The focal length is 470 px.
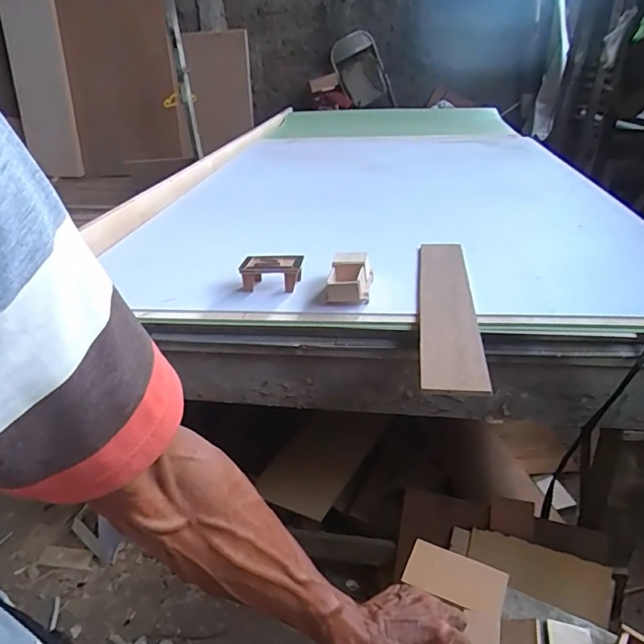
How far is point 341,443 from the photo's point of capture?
3.826 ft

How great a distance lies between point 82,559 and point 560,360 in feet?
4.057

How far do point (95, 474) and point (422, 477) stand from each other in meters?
1.231

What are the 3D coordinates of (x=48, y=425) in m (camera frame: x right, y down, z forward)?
(-0.128, 0.048, 0.219)

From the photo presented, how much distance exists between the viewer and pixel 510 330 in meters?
0.731

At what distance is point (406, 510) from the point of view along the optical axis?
1024mm

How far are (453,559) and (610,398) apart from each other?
0.369 m

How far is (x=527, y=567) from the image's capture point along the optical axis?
3.038 feet

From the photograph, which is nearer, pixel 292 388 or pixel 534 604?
pixel 534 604

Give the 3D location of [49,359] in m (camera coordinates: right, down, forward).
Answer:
(-0.121, 0.017, 0.209)

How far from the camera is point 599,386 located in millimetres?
733

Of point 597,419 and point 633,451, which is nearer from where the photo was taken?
point 597,419

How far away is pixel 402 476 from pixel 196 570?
1.126 m

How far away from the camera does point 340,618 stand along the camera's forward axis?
37.1 cm

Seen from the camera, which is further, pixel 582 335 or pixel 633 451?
pixel 633 451

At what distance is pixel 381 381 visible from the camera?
2.620 feet

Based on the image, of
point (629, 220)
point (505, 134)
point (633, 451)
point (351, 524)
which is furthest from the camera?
point (505, 134)

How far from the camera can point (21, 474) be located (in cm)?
22.3

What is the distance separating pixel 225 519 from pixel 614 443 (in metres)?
0.735

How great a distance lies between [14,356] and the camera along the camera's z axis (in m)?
0.196

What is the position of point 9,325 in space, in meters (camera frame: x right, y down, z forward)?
(-0.126, 0.001, 0.189)

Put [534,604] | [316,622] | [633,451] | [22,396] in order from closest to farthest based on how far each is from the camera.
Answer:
[22,396], [316,622], [534,604], [633,451]

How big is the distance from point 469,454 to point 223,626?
0.771 metres
